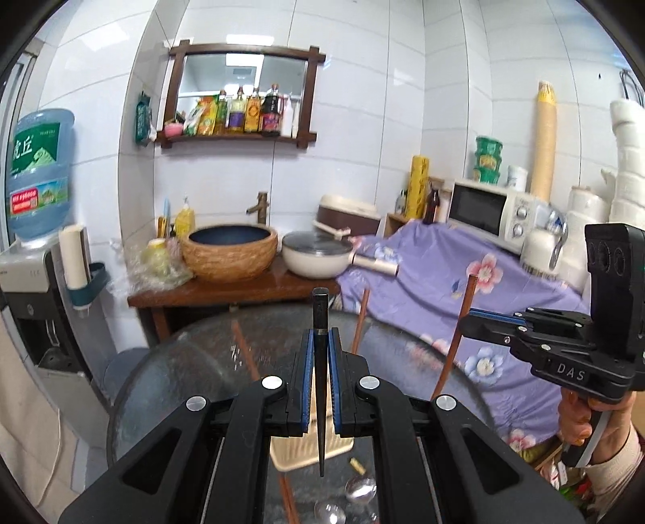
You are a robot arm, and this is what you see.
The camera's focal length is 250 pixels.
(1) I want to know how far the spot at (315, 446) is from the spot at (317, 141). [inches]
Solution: 49.0 inches
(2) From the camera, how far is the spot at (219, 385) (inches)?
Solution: 17.1 inches
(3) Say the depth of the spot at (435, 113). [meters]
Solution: 1.151 meters
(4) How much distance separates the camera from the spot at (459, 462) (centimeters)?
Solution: 4.1 centimeters
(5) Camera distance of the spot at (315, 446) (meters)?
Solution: 0.282 meters
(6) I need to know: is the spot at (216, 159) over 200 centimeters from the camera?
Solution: No
